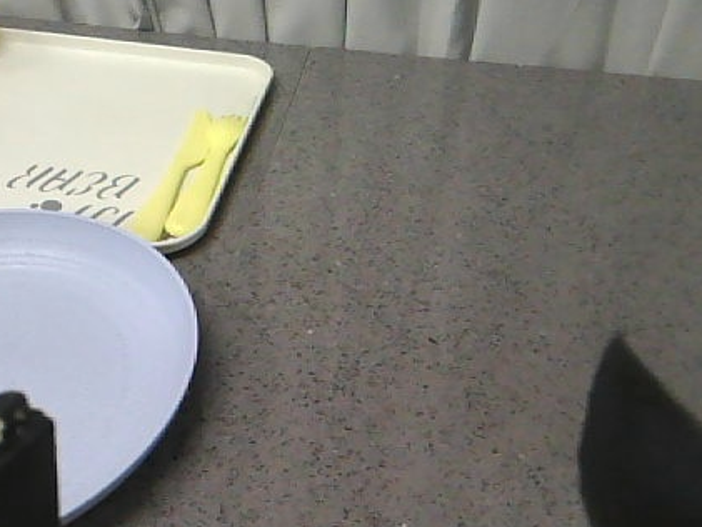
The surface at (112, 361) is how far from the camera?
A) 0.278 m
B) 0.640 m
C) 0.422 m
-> C)
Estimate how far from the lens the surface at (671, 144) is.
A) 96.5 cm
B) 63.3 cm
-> B)
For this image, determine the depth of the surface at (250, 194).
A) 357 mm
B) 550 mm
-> B)
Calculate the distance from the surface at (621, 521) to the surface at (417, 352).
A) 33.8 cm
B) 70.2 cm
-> A)
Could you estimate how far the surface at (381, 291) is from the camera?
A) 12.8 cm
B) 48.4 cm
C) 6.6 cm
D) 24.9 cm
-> B)
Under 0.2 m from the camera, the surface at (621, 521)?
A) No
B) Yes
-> B)
